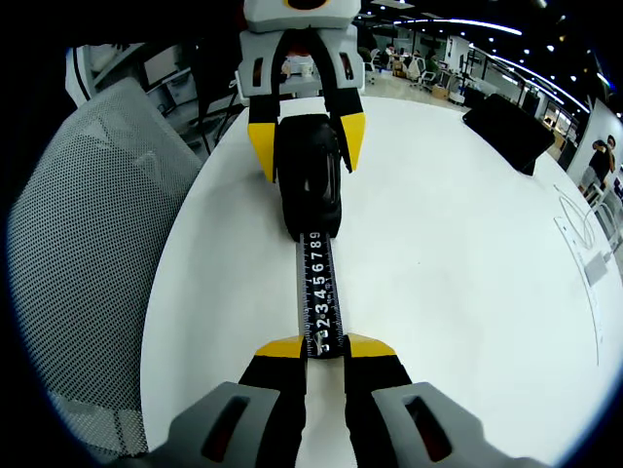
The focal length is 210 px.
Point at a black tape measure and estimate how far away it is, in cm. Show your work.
Position in the image: (321, 304)
Opposite edges: (303, 297), (337, 293)
Size in the image = √((337 − 303)² + (297 − 293)²) = 34 px
Real size ≈ 2.3 cm
Depth = focal length × real size ÷ size in the image = 210 × 2.3 ÷ 34 = 14.2 cm
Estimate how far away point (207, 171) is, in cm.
24.8
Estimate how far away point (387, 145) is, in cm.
26.3
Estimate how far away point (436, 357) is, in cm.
10.9
